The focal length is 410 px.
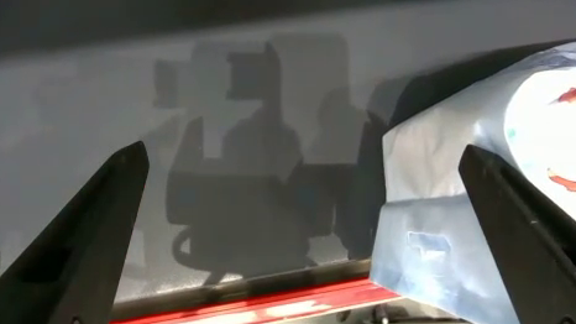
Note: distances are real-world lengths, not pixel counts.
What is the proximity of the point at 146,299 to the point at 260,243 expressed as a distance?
62 millimetres

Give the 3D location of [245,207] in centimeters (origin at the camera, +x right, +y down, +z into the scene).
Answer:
(-2.2, 2.3, 20.8)

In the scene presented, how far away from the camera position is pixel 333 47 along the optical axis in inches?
8.99

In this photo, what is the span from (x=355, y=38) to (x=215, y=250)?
13.7 cm

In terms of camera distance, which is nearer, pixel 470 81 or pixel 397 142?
pixel 397 142

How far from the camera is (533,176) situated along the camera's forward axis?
0.375 ft

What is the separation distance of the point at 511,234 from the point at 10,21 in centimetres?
25.1

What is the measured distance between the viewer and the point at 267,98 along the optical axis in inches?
8.65

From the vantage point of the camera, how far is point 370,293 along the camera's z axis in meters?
0.206

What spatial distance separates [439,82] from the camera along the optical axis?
8.97 inches

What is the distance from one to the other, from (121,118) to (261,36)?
0.087 metres

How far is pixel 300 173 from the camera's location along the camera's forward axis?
21.4 centimetres

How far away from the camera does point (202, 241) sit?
7.99 inches

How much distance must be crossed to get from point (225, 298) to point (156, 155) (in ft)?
0.266

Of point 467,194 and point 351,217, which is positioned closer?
point 467,194

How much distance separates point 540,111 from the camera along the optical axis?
0.379 feet

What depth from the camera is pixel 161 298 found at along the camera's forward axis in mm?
197

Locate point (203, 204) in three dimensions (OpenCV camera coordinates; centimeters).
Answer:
(-4.3, 2.2, 20.7)

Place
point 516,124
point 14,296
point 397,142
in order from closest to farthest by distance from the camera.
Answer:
point 14,296 → point 516,124 → point 397,142

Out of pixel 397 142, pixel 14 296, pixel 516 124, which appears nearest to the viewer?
pixel 14 296

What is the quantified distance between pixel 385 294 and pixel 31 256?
169mm

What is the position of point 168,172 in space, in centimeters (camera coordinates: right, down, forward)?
(-6.1, 0.6, 20.8)

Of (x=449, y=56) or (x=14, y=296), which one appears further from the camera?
(x=449, y=56)
